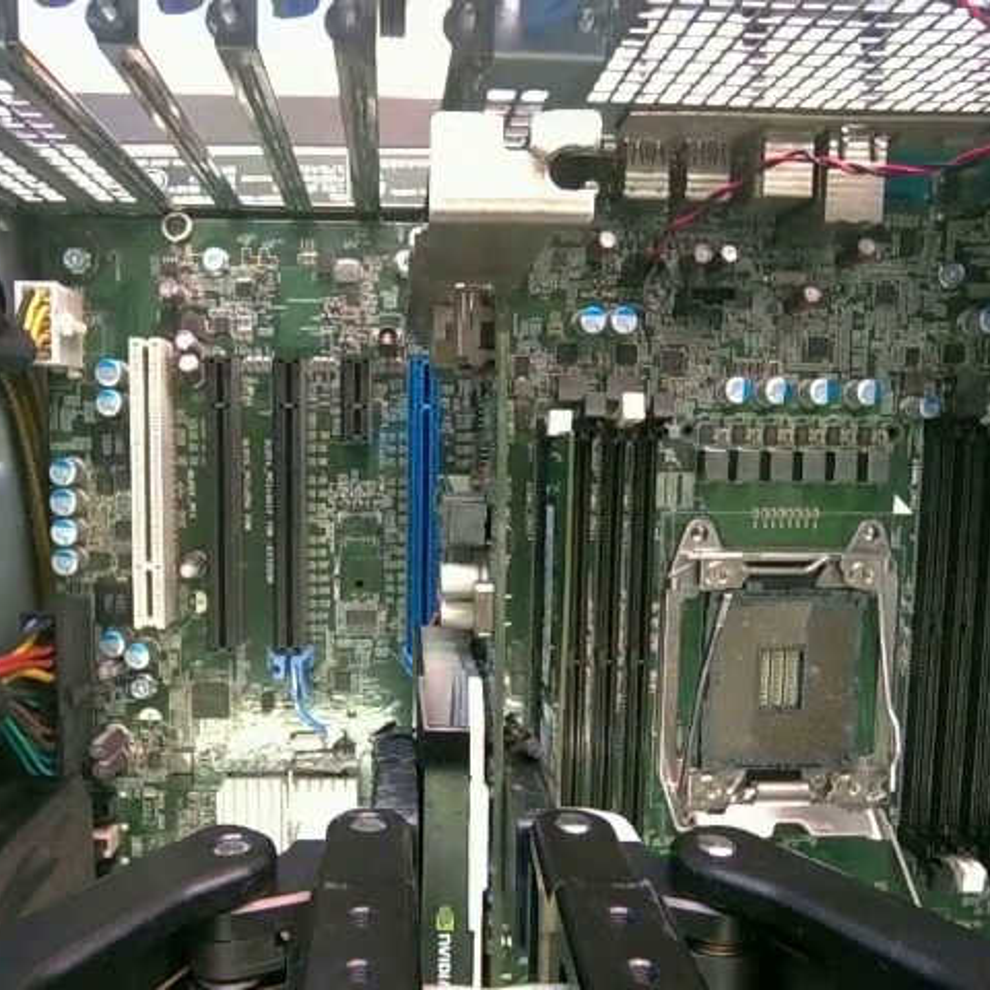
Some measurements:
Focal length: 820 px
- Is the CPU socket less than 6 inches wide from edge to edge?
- Yep
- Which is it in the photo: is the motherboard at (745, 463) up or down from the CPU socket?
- Up
